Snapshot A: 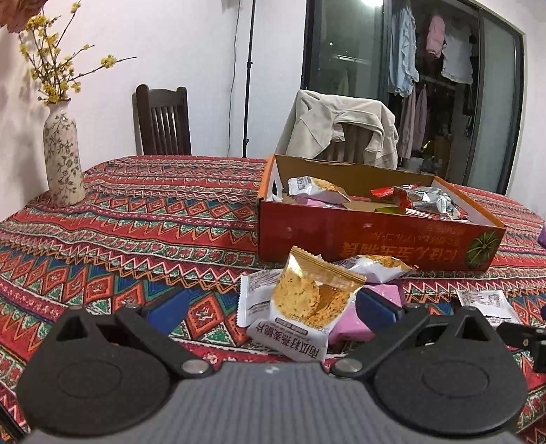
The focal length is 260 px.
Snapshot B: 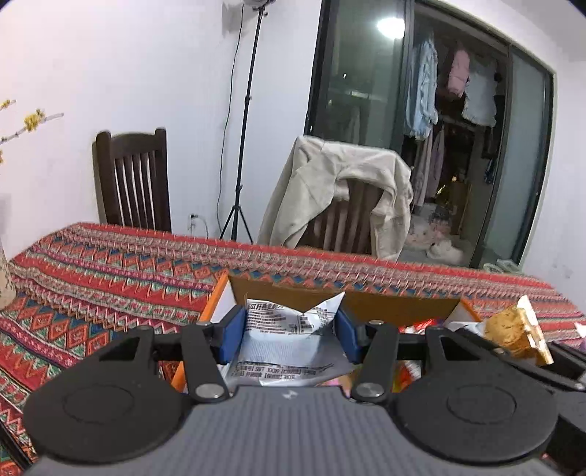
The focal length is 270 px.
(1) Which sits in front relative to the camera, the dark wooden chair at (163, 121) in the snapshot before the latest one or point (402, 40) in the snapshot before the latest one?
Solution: The dark wooden chair at (163, 121) in the snapshot before the latest one
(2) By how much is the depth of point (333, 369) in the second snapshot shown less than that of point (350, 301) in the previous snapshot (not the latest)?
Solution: 0.051 meters
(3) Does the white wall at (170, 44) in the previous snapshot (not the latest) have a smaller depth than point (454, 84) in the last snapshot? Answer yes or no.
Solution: Yes
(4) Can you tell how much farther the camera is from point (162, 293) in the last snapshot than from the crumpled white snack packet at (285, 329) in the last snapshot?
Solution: 0.234 meters
